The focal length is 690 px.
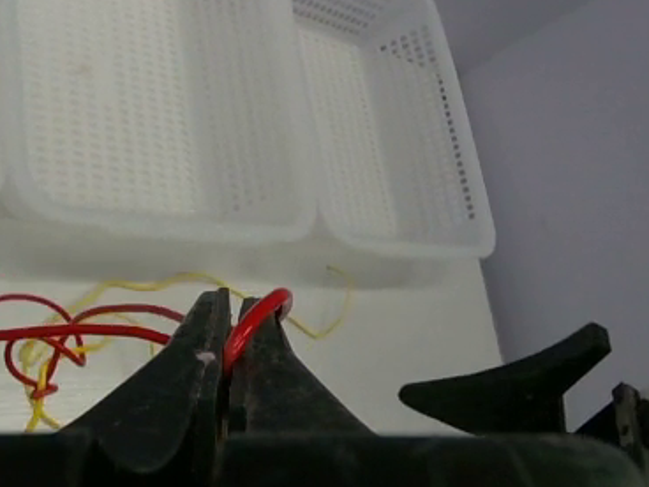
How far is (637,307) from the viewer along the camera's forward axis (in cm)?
84.3

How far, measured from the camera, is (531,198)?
950 mm

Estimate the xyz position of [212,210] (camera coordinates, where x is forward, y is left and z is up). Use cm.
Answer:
(62.6, 10.3, 3.0)

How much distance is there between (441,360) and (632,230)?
0.919 feet

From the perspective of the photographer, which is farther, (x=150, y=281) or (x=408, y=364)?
(x=408, y=364)

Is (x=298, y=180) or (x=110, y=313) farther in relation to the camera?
(x=298, y=180)

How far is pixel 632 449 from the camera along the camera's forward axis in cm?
35.1

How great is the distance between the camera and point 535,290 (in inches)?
36.78

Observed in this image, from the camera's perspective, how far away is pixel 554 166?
932 mm

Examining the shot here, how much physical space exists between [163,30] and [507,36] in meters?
0.518

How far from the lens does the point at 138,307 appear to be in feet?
1.801

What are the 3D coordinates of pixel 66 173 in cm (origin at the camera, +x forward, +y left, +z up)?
(53.5, 20.7, 5.6)

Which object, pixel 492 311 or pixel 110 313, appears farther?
pixel 492 311

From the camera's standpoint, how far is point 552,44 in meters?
0.947

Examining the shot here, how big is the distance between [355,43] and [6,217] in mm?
518

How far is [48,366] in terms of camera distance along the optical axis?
1.554ft

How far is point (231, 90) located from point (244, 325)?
1.793 feet

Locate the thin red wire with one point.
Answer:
[263,309]
